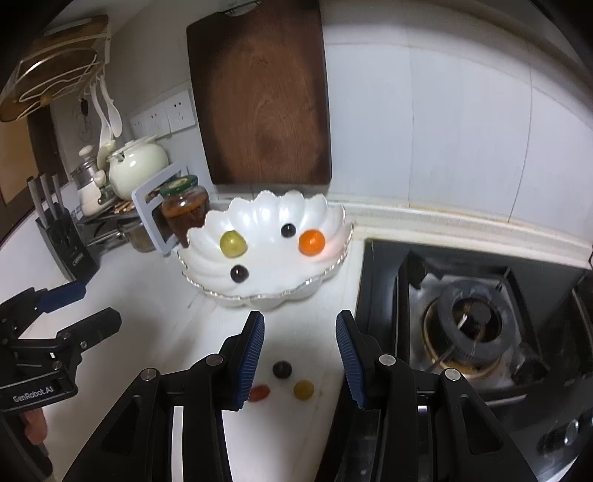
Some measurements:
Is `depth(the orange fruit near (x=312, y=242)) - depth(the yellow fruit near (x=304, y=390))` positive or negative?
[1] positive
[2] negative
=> 1
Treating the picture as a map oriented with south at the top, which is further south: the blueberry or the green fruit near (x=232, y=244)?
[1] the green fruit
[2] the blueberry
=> 1
